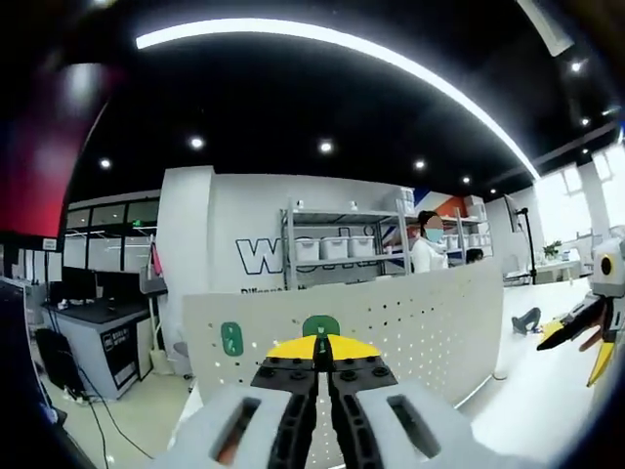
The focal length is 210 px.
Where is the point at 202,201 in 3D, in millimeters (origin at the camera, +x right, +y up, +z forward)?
(-1411, 454, 2222)

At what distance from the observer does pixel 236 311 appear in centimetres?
21.9

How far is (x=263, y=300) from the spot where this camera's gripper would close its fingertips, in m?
0.125

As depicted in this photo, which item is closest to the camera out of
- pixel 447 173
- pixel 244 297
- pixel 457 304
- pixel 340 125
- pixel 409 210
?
pixel 244 297

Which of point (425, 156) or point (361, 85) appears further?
point (425, 156)

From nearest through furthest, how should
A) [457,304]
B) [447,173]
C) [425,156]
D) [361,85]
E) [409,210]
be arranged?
[457,304] < [361,85] < [409,210] < [425,156] < [447,173]

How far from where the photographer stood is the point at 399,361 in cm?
26.7

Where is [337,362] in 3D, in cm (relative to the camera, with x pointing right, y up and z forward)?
(0.8, -5.1, 7.4)

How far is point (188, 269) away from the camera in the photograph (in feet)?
6.682

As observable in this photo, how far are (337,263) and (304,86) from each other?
2030 millimetres

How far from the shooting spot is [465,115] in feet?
6.651

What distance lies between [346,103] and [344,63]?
585mm

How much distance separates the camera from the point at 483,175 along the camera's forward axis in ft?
11.546

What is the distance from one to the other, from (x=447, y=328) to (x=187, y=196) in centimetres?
272.2

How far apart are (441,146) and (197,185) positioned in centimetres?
378.4

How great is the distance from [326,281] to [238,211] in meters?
1.538

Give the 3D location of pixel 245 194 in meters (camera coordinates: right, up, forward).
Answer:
(-1.004, 0.609, 2.704)

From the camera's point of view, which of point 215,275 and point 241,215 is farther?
point 241,215

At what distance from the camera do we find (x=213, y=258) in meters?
2.417

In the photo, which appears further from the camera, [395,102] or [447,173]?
[447,173]

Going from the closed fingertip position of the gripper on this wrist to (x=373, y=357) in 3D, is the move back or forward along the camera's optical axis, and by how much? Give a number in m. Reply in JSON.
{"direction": "back", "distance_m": 0.049}

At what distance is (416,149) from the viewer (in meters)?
2.935

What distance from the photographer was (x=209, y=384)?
0.188 metres

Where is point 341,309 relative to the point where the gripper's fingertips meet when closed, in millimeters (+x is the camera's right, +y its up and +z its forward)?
(33, -40, 131)

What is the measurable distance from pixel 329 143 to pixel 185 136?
2017 mm

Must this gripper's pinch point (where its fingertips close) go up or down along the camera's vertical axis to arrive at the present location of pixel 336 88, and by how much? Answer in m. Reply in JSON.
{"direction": "up", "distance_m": 1.736}

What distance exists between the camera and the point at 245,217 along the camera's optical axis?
2.648m
